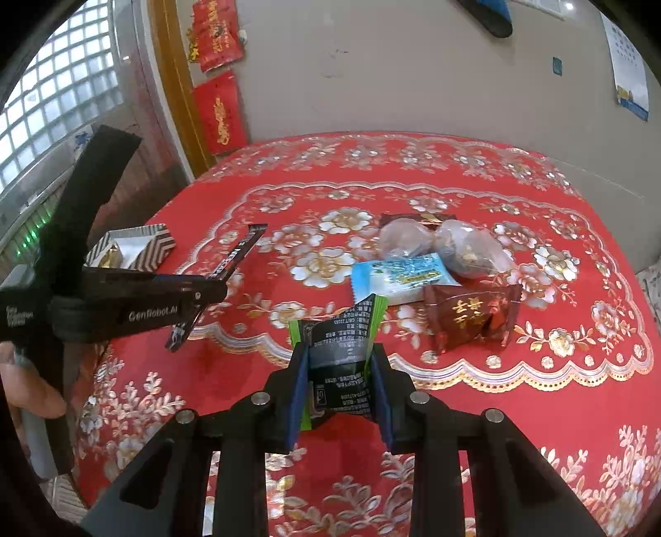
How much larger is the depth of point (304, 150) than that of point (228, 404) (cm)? 33.9 cm
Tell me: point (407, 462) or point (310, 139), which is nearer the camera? Point (407, 462)
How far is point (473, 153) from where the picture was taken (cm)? 41.6 cm
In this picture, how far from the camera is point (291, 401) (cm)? 7.4 cm
